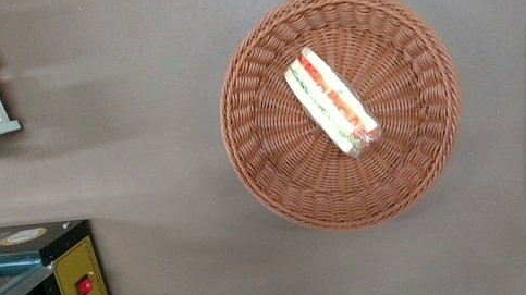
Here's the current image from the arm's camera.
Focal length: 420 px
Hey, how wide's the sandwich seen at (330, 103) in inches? 2.1 inches
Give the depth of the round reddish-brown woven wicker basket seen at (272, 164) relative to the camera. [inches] 23.1 inches
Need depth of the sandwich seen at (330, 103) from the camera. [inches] 18.6 inches
